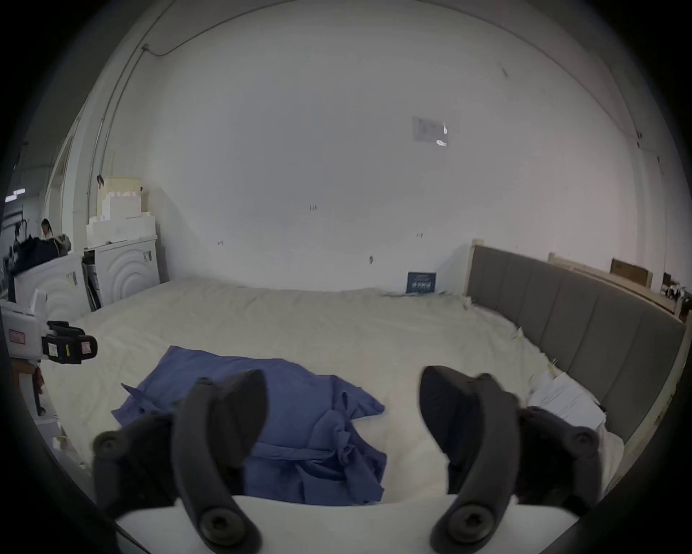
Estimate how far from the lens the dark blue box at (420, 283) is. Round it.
Approximately 121cm.
